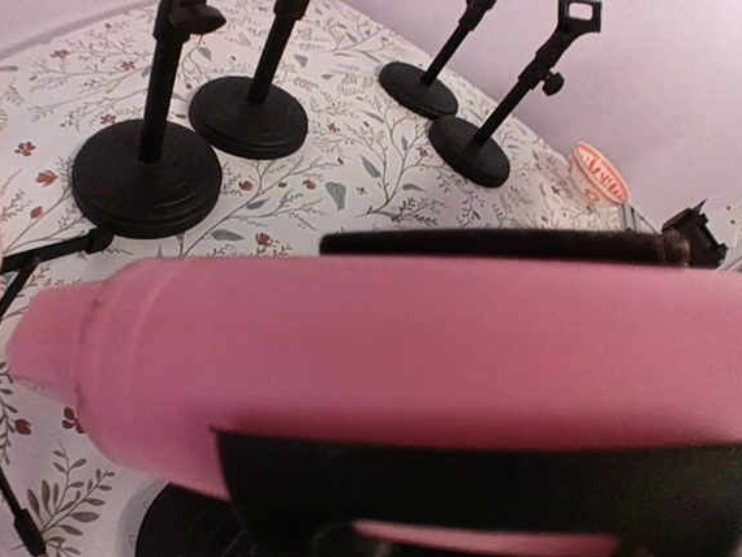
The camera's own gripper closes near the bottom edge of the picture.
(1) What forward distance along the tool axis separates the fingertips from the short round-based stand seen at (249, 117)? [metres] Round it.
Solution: 0.32 metres
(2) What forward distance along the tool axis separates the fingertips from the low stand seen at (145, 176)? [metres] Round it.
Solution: 0.21 metres
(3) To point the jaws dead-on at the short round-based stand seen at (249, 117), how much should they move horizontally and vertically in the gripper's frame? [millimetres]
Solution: left: 102 millimetres and up: 83 millimetres
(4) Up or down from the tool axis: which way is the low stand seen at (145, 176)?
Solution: up
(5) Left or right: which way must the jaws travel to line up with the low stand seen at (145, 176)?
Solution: left
